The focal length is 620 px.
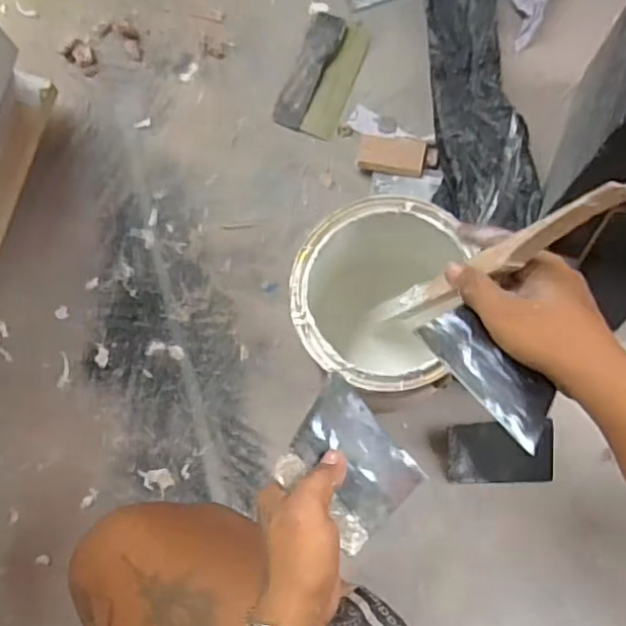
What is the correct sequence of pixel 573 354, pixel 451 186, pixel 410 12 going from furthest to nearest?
pixel 410 12 > pixel 451 186 > pixel 573 354

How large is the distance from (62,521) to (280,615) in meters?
0.479

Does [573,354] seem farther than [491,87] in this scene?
No

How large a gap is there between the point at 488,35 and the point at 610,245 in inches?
11.19

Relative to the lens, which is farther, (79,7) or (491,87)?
(79,7)

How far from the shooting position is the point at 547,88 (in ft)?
2.678

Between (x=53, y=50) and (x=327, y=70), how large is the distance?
34.2 centimetres

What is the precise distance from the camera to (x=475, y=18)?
78.7 cm

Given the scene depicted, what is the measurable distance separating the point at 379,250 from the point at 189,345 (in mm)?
250

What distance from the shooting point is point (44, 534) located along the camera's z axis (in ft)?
2.374

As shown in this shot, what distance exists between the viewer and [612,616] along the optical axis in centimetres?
64.9

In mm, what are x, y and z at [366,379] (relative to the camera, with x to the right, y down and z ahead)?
(45, 59, 513)

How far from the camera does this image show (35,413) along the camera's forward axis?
2.473 feet

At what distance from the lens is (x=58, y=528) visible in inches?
28.51

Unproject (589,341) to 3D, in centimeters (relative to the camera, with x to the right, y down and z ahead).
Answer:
(17.7, 2.1, 39.3)

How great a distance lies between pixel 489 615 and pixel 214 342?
0.459 metres

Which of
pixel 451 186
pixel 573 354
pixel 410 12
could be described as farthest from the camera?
pixel 410 12

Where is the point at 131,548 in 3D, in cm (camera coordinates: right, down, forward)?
(-14.3, 18.7, 46.6)

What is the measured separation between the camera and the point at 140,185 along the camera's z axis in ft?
2.647

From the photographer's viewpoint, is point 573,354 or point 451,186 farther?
point 451,186

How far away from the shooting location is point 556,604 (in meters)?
0.664

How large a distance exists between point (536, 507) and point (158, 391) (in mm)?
465

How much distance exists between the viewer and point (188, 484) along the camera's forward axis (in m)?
0.714
